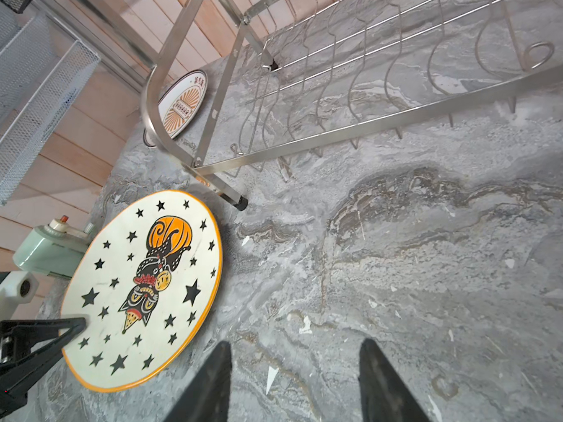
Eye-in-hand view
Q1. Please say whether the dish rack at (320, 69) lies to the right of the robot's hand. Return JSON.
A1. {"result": true}

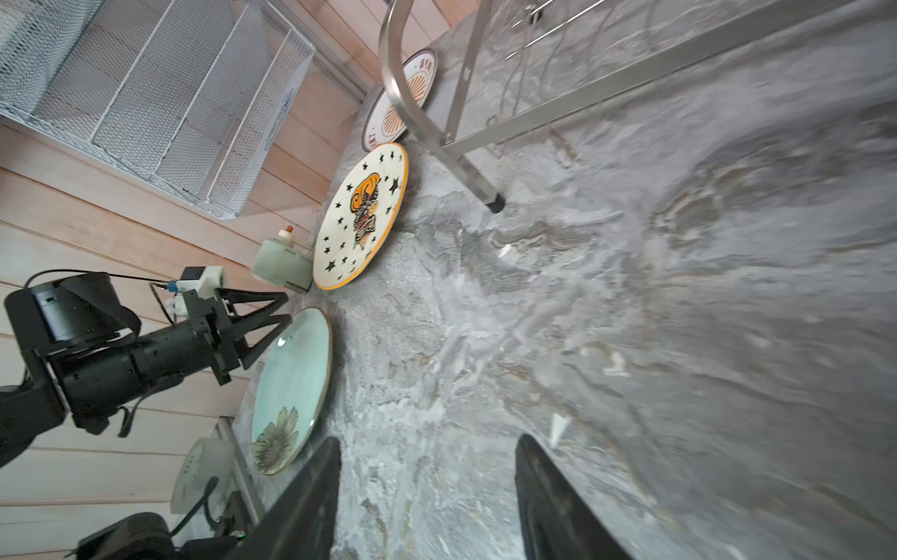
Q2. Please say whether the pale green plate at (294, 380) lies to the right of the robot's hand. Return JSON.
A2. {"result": false}

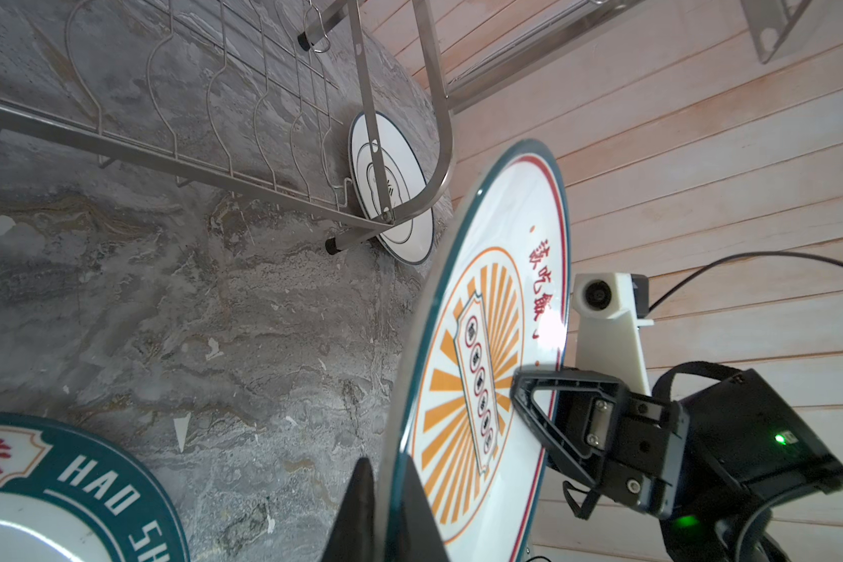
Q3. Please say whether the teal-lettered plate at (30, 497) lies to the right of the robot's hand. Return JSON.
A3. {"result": false}

